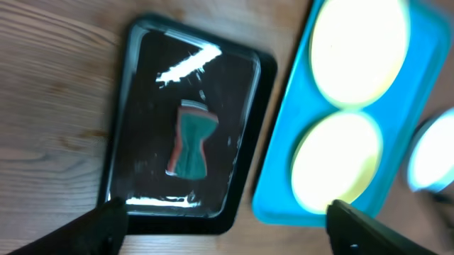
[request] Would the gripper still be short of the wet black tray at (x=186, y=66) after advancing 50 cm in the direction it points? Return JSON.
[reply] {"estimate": false}
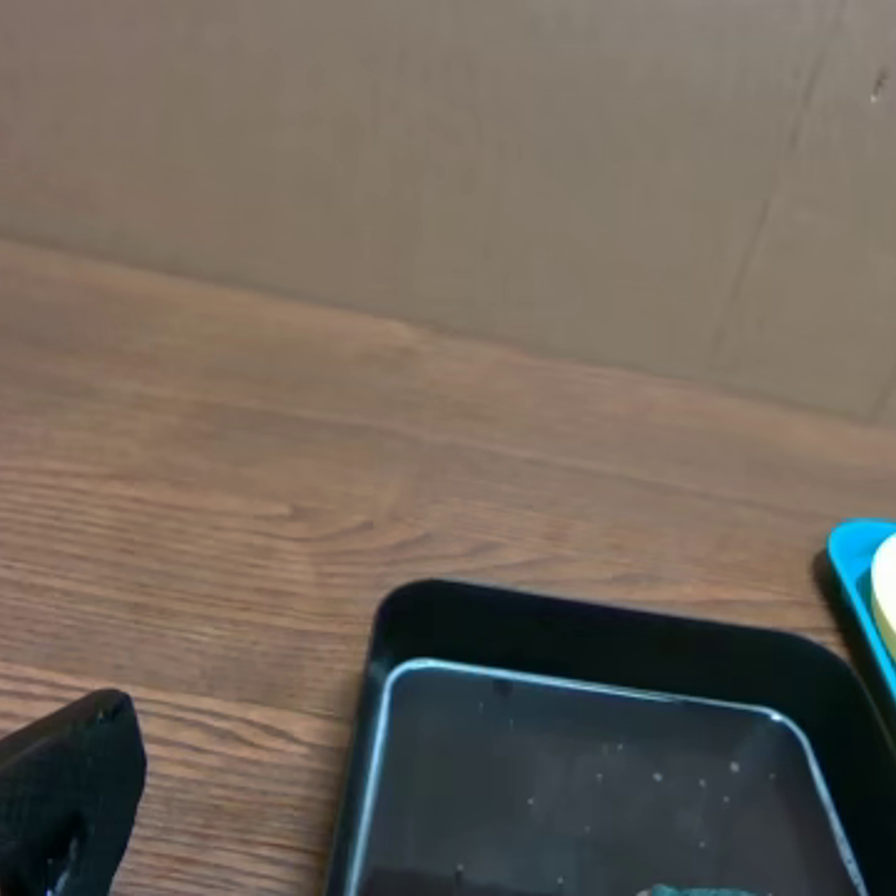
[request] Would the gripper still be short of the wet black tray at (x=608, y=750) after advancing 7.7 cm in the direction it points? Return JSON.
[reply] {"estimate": true}
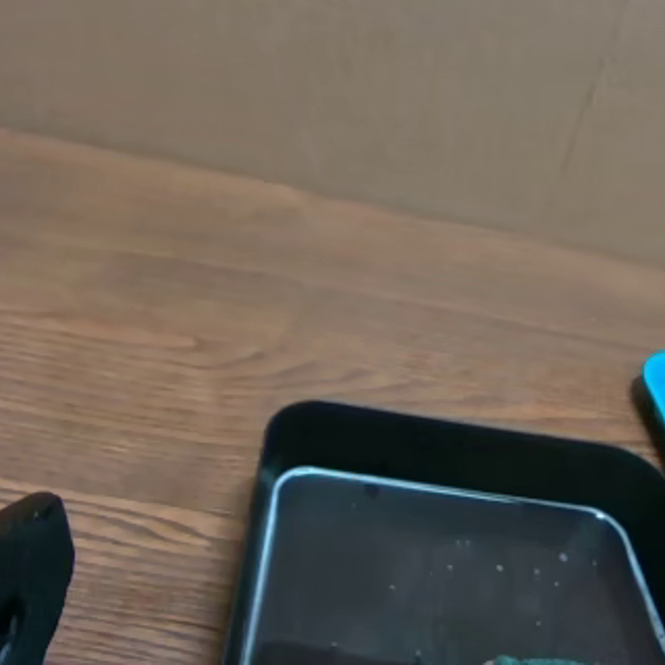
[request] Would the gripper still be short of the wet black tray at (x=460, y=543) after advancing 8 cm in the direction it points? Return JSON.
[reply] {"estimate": true}
